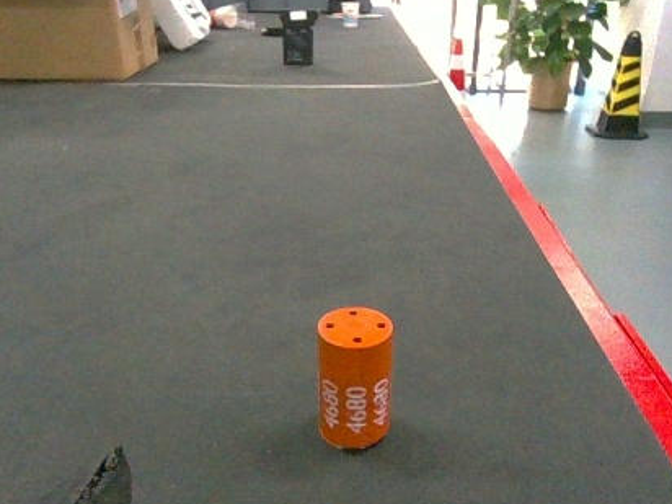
What is the true 3D distance from the orange cap at (358,377) to point (128,454) (cm)? Just the number.
15.1
Say which is nearer to the lens: the orange cap at (358,377) or point (273,328).
orange cap at (358,377)
closer to camera: point (209,238) or point (558,429)?
point (558,429)
Quick one: depth of point (371,291) (cm)? Just the number.
59.6
Tell me how far into the scene point (128,454) sits, measured from the camera. [cm] Just the number.
39.7
Please report the distance between the lens and point (152,26). [cm] Just the number.
171.5
Estimate the distance between the camera and point (199,271). [cm] Just the number.
63.3
